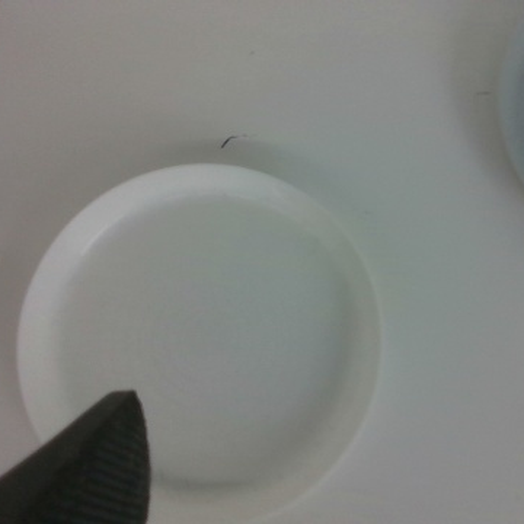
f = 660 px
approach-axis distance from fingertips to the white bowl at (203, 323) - 22.2 cm
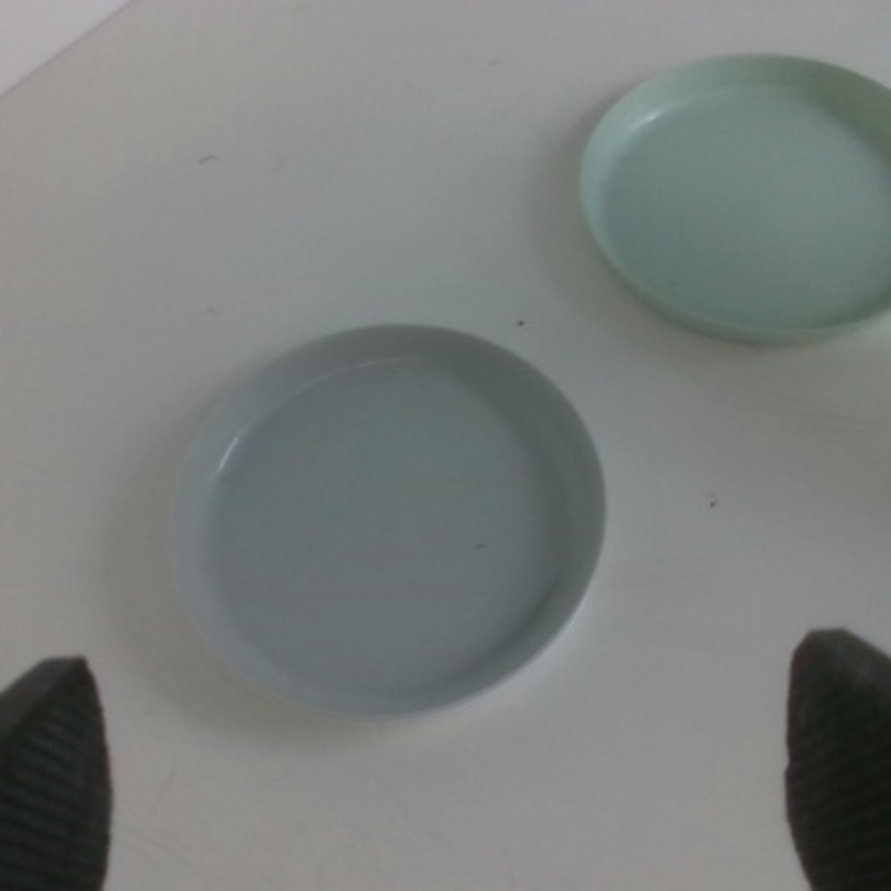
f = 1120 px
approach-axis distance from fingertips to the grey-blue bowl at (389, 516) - 35.3 cm
